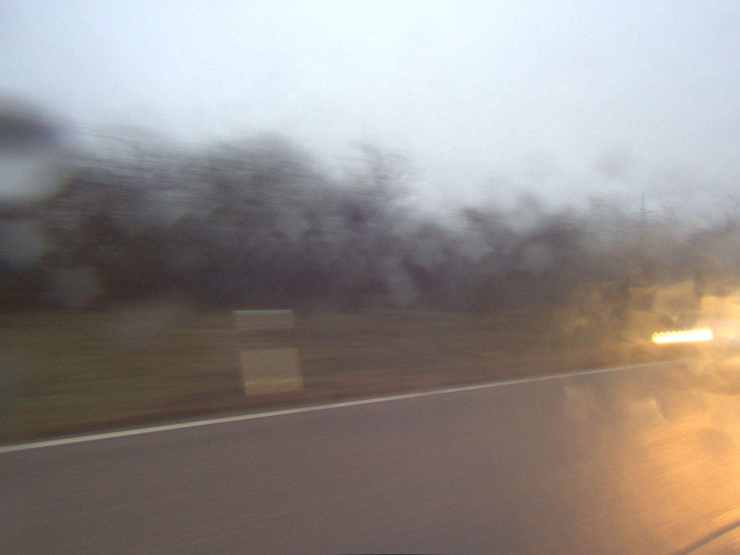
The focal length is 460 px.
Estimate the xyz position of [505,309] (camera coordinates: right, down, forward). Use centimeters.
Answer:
(370, 85, 1224)

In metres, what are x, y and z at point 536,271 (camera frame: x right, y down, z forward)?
(5.33, -0.17, 14.29)

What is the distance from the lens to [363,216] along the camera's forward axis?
496 inches

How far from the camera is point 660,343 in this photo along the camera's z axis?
10784 mm

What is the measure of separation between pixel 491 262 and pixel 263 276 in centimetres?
642

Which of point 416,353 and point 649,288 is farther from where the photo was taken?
point 649,288

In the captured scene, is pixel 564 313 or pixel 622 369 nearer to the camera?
pixel 622 369

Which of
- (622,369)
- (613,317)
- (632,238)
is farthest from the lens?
(632,238)

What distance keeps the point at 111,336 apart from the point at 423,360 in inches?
212

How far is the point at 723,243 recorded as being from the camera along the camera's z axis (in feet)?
63.9

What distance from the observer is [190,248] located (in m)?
9.49

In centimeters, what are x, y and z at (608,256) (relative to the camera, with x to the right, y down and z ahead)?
(795, -68, 1474)

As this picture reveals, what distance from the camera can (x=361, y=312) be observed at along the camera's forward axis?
10.1m

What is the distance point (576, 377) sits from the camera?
708 cm

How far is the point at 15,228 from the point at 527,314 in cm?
1139

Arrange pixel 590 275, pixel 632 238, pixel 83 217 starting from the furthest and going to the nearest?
pixel 632 238 → pixel 590 275 → pixel 83 217

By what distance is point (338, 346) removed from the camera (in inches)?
345

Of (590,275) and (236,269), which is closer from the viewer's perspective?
(236,269)

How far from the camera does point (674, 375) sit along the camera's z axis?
708cm

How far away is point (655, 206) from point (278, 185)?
13.8 meters

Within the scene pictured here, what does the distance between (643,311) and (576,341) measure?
4.75 metres

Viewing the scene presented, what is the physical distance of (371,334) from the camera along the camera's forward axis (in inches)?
373

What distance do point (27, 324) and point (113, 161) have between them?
12.7 ft
